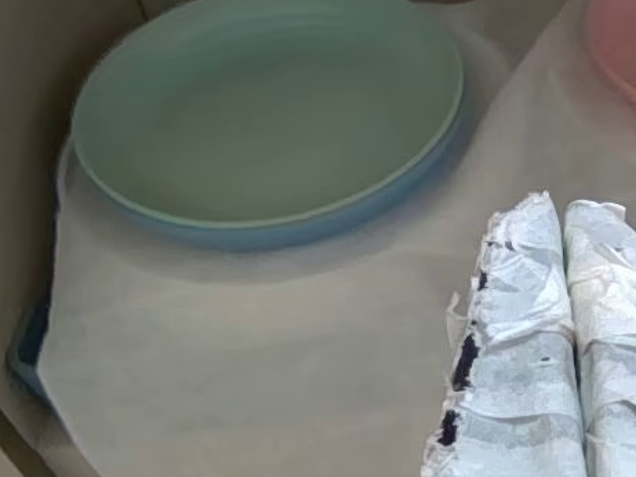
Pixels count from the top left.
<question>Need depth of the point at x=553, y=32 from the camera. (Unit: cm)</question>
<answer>Around 50 cm</answer>
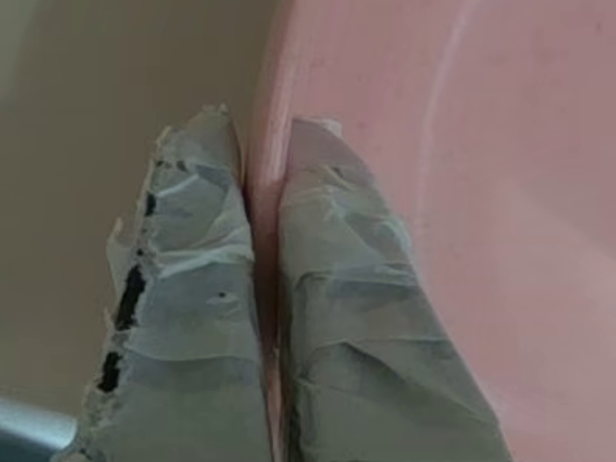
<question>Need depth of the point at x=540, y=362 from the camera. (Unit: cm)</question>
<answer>Around 19 cm</answer>
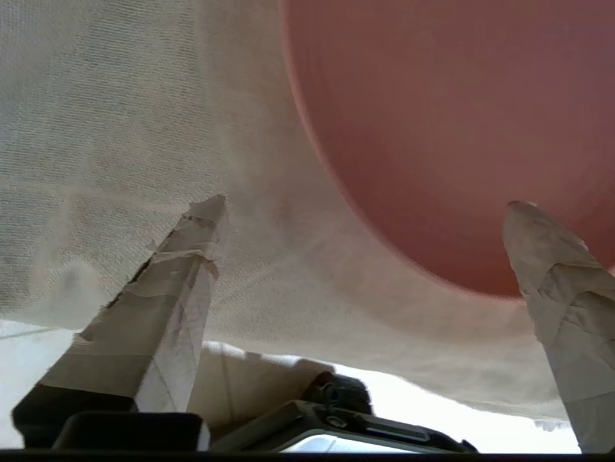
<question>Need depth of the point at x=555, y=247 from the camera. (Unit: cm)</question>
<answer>Around 10 cm</answer>
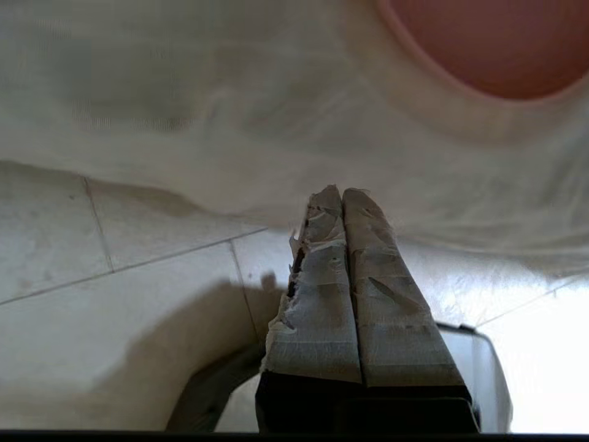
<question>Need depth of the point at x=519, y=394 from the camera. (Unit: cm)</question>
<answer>Around 91 cm</answer>
